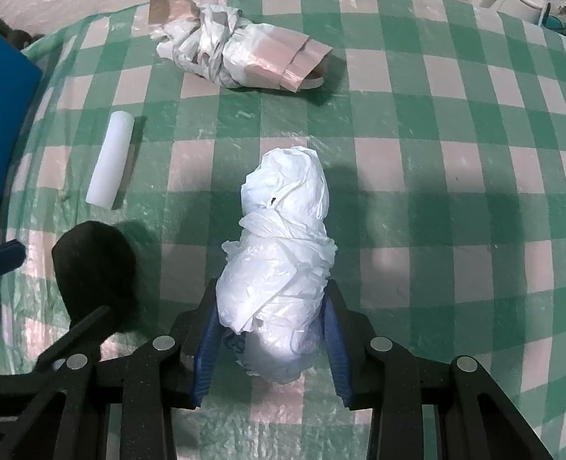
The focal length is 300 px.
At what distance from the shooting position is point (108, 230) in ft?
0.520

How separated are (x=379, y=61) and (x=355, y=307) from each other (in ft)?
0.542

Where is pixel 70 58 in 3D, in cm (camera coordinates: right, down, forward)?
(-20.6, -16.4, 19.4)

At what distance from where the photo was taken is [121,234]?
17.3cm

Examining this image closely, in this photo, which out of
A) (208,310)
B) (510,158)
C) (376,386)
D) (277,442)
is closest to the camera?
(376,386)

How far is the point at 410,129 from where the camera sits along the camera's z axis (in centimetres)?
17.3

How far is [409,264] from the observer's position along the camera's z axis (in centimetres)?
16.2

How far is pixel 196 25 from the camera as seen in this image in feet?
0.475

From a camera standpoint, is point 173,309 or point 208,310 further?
point 173,309

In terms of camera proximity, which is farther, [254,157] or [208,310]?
[254,157]

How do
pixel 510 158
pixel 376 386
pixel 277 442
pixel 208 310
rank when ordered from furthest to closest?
pixel 510 158 → pixel 277 442 → pixel 208 310 → pixel 376 386

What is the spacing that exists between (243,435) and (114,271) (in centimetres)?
12.4

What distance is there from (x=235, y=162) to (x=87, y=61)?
0.183 m

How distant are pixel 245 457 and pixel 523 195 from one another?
0.249m

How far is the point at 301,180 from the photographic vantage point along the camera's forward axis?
11.0 cm

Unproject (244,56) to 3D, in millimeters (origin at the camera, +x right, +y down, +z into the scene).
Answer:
(-22, -100, 149)

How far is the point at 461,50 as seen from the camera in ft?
0.550

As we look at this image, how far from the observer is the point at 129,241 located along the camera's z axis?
0.578 ft

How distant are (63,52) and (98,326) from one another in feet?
0.966

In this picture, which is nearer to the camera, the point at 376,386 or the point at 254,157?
the point at 376,386

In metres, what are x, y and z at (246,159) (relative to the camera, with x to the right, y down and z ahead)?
(-0.023, -0.044, 0.181)

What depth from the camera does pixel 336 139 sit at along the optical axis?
0.178 meters

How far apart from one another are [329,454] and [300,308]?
11.6 cm
